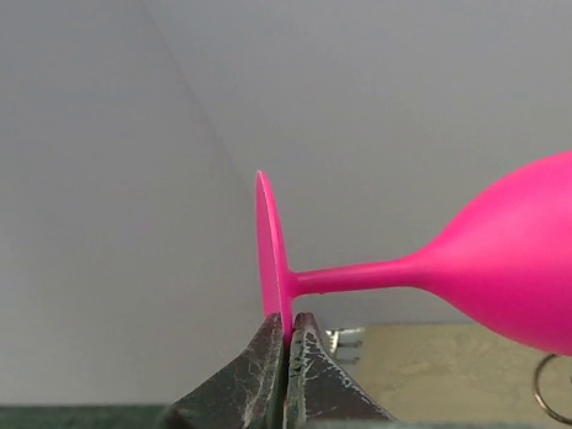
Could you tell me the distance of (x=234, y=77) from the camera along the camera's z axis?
499mm

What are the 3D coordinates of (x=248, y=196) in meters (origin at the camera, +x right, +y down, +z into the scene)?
(-0.046, -0.022, 0.606)

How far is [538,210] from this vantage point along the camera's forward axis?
13.8cm

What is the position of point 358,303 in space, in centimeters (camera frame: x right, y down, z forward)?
(11.2, 13.8, 73.0)

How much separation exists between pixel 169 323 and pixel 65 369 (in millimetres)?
115

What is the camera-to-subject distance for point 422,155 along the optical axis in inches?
20.36

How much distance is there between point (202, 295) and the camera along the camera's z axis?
492 millimetres

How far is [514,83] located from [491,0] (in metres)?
0.082

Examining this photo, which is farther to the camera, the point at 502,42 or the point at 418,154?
the point at 418,154

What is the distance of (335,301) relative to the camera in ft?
2.419

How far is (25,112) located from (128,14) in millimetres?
159

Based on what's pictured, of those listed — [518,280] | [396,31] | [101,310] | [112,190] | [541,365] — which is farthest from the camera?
[541,365]

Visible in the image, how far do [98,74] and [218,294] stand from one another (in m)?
0.243

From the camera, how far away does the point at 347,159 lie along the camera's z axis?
0.543m

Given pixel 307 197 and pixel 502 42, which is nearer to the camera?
pixel 502 42

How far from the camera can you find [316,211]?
0.608 meters

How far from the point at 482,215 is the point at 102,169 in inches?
12.74

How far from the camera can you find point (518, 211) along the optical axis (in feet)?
0.461

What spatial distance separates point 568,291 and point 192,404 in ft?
0.362

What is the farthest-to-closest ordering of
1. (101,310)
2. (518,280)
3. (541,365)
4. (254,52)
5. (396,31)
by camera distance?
(541,365) → (254,52) → (396,31) → (101,310) → (518,280)

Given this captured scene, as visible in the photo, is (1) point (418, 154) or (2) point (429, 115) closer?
(2) point (429, 115)

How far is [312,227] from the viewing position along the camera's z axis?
0.631m

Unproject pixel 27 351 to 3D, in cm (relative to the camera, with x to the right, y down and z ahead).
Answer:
(-16.6, 8.8, 31.2)
